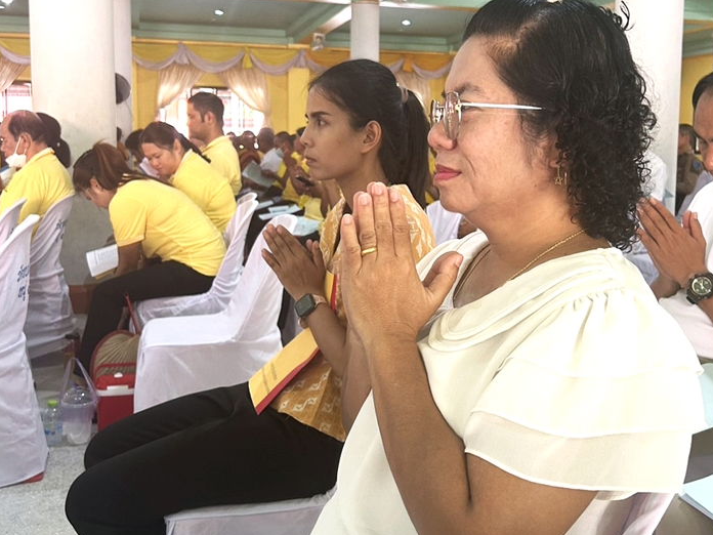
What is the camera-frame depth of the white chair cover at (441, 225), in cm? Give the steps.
Edge pixels: (438, 200), (451, 240)
True size across the line of sight ~ 18.0 cm
Size in pixels = sqrt((451 - 438)**2 + (240 - 200)**2) = 42 px
Focal length ~ 770 px
Depth = focal length * true size / size in pixels = 770 * 18.0 / 42 = 330.0 cm
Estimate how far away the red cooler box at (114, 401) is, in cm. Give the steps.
Edge pixels: (107, 373), (106, 427)
True size across the line of sight ~ 18.1 cm
Size in pixels = sqrt((107 - 106)**2 + (427 - 373)**2) = 54 px
Depth = focal length * true size / size in pixels = 770 * 18.1 / 54 = 258.1 cm
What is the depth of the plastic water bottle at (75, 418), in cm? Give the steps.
Edge pixels: (80, 386), (72, 446)
True size across the line of sight ~ 20.6 cm
Size in pixels = sqrt((80 - 72)**2 + (446 - 386)**2) = 61 px
Depth = focal length * true size / size in pixels = 770 * 20.6 / 61 = 260.0 cm
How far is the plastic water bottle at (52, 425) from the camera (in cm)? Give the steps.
Edge pixels: (48, 399), (55, 446)
True size across the line of sight ~ 16.3 cm
Size in pixels = sqrt((55 - 48)**2 + (446 - 399)**2) = 48 px
Depth = focal length * true size / size in pixels = 770 * 16.3 / 48 = 261.5 cm
